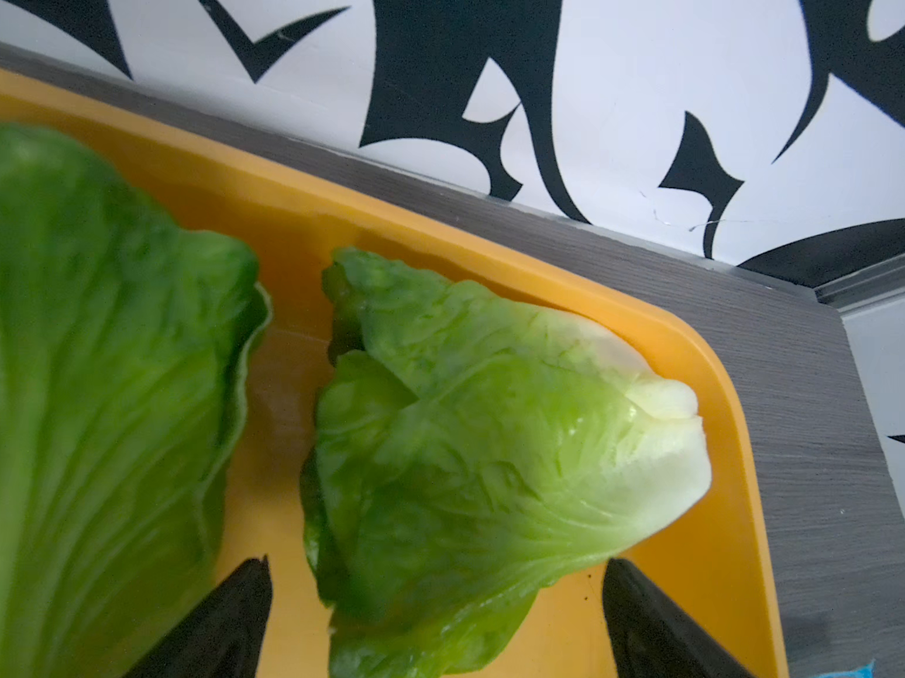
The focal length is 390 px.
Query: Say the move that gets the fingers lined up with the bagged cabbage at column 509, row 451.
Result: Shift 1.6 centimetres to the right and 2.0 centimetres up.
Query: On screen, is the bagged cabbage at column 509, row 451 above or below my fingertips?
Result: In the picture, the bagged cabbage at column 509, row 451 is above the fingertips.
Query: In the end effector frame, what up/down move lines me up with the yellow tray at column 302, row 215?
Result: Target offset 6.7 centimetres up.
